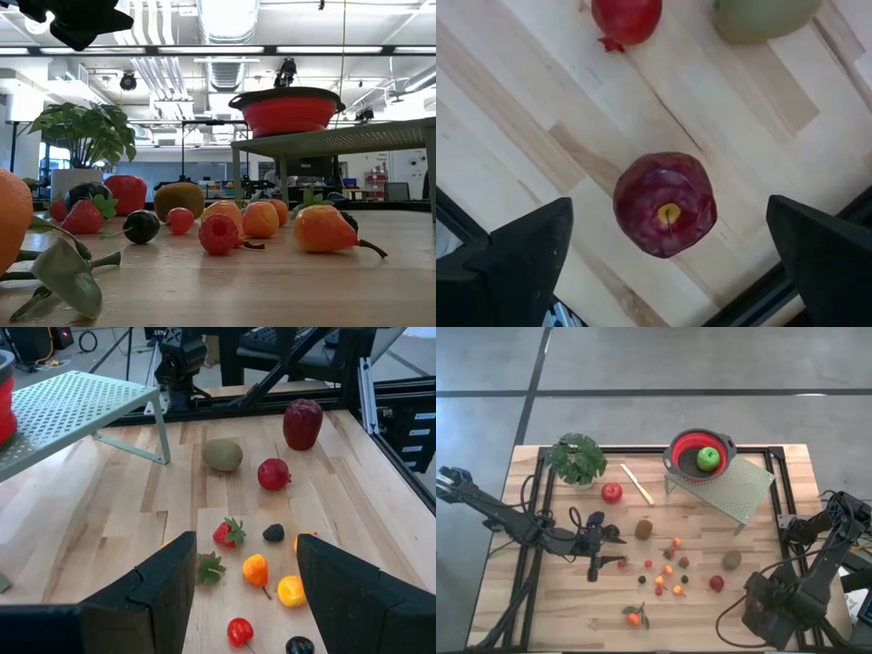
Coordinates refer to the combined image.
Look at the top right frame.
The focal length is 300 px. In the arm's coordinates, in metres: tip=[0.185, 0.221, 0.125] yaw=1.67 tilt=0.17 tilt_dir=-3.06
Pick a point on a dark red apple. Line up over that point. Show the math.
Dark red apple: at (665, 203)
Where the gripper would land: (667, 173)
Offset right in the picture ≈ -0.001 m
Offset up in the picture ≈ -0.017 m
Picture right, in the arm's axes = (cos(yaw), sin(yaw)) = (cos(1.67), sin(1.67)) = (-0.099, 0.995)
Picture up, in the arm's axes = (-sin(yaw), cos(yaw)) = (-0.995, -0.099)
Move = offset right × picture right + offset up × picture up = -0.001 × (-0.099, 0.995) + (-0.017) × (-0.995, -0.099) = (0.017, 0.001) m
Target = tip + move = (0.185, 0.221) + (0.017, 0.001) = (0.202, 0.222) m
Distance to move = √(0.017² + 0.001²) = 0.017 m
Lined up already (within 0.02 m)? 0.017 < 0.02, so yes
